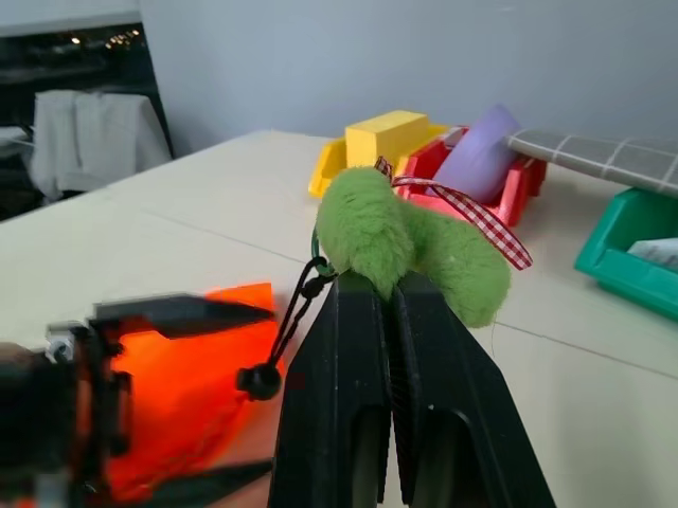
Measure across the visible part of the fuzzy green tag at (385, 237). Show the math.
Real size ≈ 5.8 cm
Edge pixels: (322, 200), (501, 305)
Size in pixels = √((501 - 322)² + (305 - 200)²) = 208 px
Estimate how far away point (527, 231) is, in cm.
42.7
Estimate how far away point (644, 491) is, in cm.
20.4
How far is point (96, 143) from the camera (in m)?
1.159
